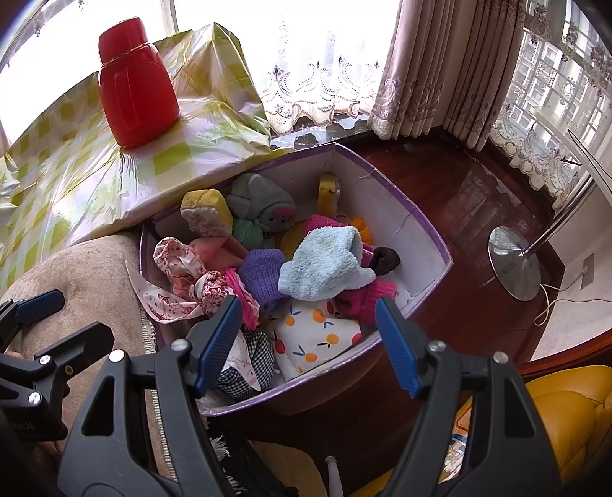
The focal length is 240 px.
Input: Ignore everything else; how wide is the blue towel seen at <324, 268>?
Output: approx. 9.4 centimeters
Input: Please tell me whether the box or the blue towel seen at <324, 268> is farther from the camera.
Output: the box
